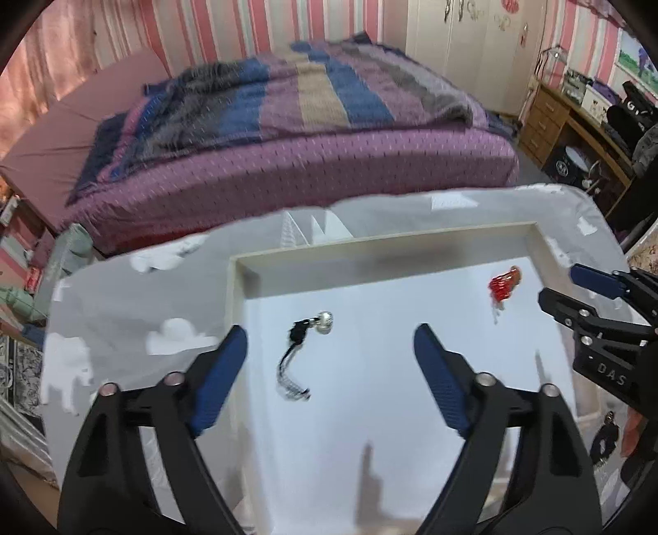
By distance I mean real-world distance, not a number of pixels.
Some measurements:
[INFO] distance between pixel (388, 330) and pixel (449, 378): 131 millimeters.
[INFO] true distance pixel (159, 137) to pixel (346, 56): 1309 millimeters.
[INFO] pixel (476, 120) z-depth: 839 millimeters.
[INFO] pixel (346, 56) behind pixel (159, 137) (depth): 475 millimeters.
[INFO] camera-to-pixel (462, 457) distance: 42 millimeters.
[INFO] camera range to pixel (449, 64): 1559 millimeters.
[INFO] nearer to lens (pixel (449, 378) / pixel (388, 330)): Pixel (449, 378).
